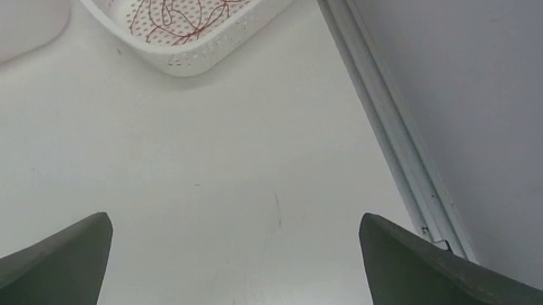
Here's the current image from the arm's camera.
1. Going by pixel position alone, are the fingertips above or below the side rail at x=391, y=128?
Below.
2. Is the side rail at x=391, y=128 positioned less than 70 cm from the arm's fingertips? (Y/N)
Y.
